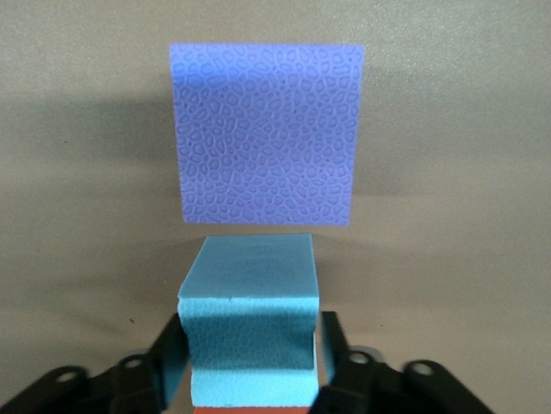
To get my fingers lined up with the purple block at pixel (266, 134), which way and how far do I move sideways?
Roughly 6 mm right.
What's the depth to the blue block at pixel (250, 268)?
Approximately 156 mm.
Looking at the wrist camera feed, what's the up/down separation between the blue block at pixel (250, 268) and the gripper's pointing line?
Go 32 mm up.
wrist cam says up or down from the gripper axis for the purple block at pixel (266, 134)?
In the picture, up.
